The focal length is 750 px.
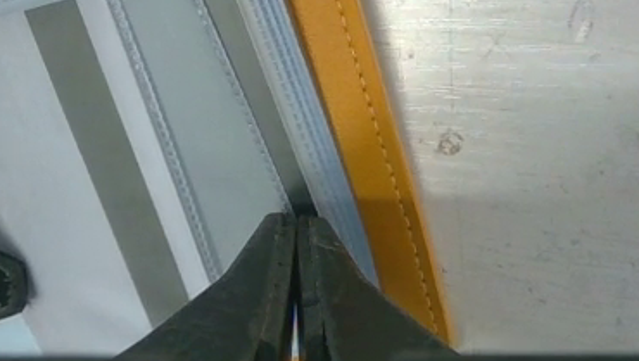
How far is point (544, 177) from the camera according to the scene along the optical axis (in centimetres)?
13.9

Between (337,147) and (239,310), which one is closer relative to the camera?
(239,310)

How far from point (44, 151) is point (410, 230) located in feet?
0.261

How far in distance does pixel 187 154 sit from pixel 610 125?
8.0 cm

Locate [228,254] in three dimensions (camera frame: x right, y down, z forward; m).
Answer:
(-0.019, 0.015, 0.158)

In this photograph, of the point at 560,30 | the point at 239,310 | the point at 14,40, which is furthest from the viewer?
the point at 14,40

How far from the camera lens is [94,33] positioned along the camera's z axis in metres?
0.146

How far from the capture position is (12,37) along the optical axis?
5.98 inches

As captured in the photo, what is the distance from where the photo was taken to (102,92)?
150mm

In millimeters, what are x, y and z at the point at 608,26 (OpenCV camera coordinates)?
(49, -26, 126)

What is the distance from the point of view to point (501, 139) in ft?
0.459

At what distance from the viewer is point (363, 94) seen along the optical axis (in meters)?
0.141

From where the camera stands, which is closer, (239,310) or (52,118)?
(239,310)

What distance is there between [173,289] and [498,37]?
0.087 meters

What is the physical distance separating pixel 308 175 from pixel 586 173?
0.170 feet

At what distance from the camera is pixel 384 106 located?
0.143 metres

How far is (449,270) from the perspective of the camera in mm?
153

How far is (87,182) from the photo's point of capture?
160 millimetres

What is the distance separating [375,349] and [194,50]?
0.079 metres

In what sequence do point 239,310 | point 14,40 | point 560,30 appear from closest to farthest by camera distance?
point 239,310 < point 560,30 < point 14,40

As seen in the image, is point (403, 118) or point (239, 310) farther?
point (403, 118)

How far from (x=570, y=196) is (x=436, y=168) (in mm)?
25

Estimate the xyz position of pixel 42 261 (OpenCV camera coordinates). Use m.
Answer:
(-0.064, 0.019, 0.173)
